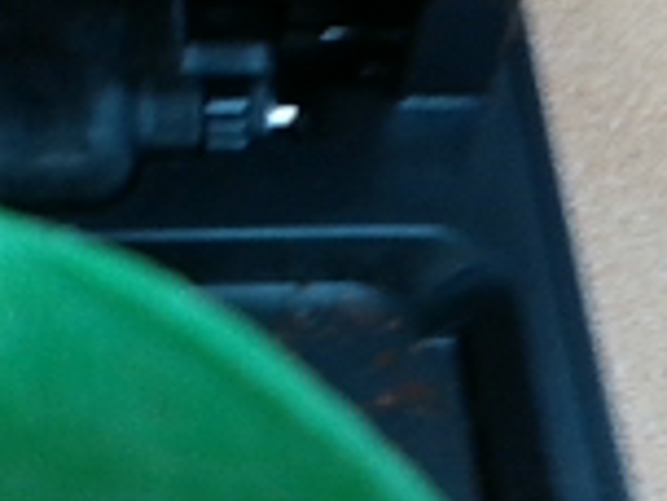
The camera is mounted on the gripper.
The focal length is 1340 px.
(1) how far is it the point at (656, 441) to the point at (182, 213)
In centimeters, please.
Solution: 32.2 centimeters
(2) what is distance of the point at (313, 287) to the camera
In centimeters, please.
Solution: 15.2 centimeters
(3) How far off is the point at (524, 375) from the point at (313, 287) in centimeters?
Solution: 2.6 centimeters
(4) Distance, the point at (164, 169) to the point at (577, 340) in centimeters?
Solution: 4.8 centimeters
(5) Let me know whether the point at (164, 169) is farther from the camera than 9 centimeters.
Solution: yep
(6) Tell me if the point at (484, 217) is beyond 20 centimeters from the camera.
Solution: nope
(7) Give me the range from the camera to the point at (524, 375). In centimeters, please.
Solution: 14.1 centimeters
